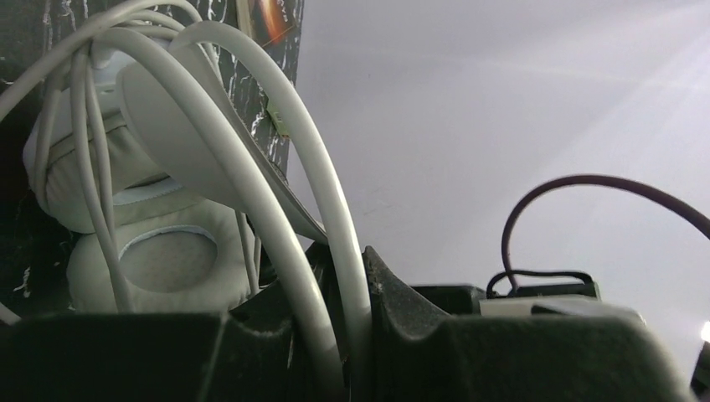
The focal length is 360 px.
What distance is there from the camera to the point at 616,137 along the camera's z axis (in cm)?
77.6

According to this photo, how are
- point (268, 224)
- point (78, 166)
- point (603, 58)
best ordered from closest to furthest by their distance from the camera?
point (268, 224) < point (78, 166) < point (603, 58)

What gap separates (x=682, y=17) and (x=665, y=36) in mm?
49

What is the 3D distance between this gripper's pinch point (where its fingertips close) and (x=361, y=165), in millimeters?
660

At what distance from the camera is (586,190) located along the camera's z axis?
30.93 inches

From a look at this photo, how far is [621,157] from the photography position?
0.777m

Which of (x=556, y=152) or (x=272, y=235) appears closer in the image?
(x=272, y=235)

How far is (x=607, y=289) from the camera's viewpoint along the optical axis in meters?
0.794

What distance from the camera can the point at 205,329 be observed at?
0.108 ft

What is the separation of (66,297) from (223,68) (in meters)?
0.278

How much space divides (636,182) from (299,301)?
952mm

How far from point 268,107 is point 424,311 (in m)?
0.550

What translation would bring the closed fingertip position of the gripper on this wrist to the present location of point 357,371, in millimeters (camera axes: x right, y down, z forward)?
(5, 25, -57)

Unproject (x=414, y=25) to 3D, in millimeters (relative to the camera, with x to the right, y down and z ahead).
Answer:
(145, -389, 783)

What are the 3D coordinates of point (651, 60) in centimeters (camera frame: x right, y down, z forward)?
(64.7, -30.6, 76.2)

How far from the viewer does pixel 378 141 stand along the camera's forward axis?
796 mm

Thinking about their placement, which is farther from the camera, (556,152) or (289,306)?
(556,152)

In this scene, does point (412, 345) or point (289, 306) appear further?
point (289, 306)

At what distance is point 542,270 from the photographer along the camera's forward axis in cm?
79.9

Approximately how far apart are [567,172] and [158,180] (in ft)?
2.701

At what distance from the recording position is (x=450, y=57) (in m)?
0.785

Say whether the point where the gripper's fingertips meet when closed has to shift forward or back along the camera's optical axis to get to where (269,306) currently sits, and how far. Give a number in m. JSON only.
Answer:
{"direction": "back", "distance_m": 0.068}

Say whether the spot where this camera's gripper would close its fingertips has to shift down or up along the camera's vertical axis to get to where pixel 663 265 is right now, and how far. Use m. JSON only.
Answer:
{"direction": "down", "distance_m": 0.118}

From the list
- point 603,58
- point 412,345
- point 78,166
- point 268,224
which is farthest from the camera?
point 603,58

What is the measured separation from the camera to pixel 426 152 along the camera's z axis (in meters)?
0.795

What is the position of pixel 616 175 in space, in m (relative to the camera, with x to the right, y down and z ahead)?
(0.585, -0.063, 0.780)

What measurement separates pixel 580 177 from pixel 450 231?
0.306m
